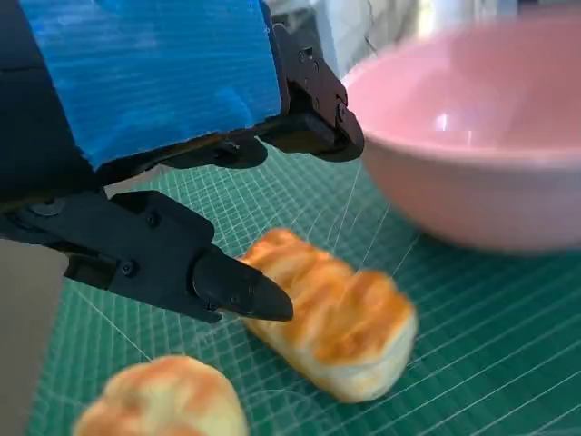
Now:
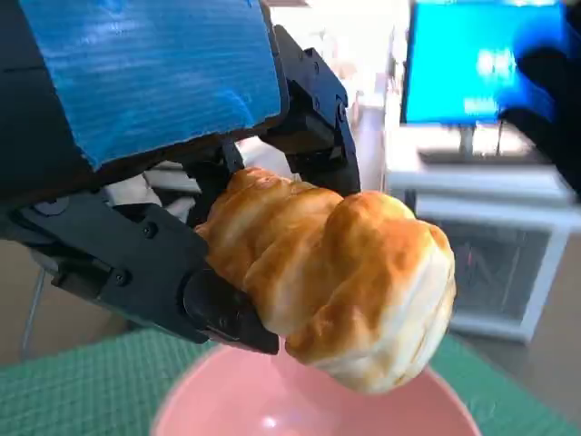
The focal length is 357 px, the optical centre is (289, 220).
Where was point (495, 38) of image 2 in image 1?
out of view
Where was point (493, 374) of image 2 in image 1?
out of view
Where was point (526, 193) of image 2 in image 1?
out of view
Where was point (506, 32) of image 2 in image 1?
out of view
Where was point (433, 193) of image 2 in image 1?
out of view
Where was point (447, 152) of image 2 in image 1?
out of view
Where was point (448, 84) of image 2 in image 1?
out of view
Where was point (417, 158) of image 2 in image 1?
out of view
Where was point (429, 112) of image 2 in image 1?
out of view
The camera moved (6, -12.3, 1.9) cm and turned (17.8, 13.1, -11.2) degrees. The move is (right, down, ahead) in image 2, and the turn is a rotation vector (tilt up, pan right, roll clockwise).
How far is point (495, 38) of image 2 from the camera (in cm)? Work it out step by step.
Same point in image 1: out of view, so can't triangulate
Estimated depth ≈ 92.0 cm
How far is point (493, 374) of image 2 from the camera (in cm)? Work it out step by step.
Same point in image 1: out of view, so can't triangulate
Estimated depth ≈ 37.8 cm
